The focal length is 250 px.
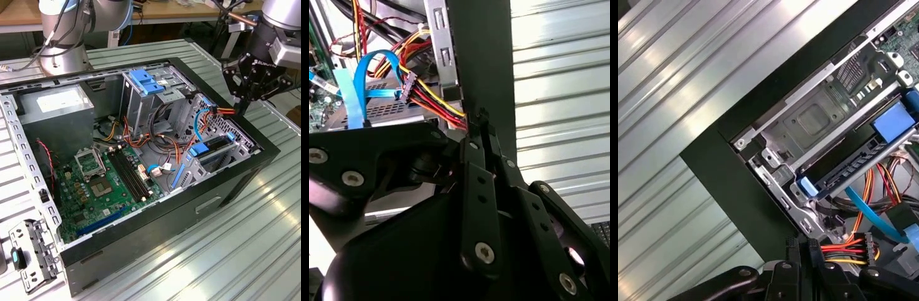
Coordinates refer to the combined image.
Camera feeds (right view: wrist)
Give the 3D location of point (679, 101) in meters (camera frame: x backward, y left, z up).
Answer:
(-0.378, 0.131, 0.072)

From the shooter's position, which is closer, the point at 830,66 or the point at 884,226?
the point at 830,66

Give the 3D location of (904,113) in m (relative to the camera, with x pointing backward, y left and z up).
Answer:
(-0.182, -0.104, 0.029)

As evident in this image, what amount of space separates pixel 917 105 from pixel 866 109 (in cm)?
3.7

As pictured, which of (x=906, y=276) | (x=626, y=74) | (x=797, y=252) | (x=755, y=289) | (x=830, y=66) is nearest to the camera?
(x=755, y=289)

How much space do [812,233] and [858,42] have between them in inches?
5.68

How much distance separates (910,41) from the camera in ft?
1.013

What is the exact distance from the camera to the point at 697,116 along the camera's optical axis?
37.4 centimetres

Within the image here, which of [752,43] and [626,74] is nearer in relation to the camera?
[752,43]

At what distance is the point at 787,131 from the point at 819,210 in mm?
121

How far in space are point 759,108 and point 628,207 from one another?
318mm

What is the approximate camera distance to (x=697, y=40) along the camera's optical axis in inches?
14.63

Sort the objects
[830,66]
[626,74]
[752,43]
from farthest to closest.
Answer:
[626,74], [752,43], [830,66]

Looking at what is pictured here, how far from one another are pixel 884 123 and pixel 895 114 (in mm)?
10

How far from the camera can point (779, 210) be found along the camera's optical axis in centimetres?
18.1

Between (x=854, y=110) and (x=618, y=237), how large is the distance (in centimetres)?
39.4

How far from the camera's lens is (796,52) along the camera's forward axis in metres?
0.178

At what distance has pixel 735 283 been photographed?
92 mm

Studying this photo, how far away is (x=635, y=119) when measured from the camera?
38.8 centimetres

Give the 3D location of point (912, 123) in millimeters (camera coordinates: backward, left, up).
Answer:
(-182, -110, 21)

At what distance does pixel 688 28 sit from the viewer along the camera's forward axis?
1.223ft

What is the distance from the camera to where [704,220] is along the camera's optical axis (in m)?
0.375

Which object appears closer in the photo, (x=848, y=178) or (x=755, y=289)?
(x=755, y=289)
